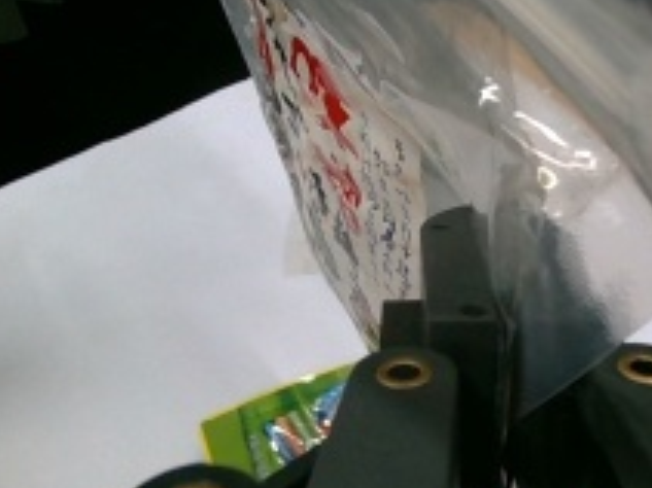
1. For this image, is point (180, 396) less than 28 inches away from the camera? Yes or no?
Yes
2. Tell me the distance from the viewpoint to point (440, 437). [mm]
Approximately 62 millimeters
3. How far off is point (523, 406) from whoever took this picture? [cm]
Approximately 7.8 centimeters
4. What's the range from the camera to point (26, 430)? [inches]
Approximately 16.5 inches
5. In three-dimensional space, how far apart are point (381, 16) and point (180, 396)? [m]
Approximately 0.356 meters
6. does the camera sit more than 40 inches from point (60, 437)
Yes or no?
No
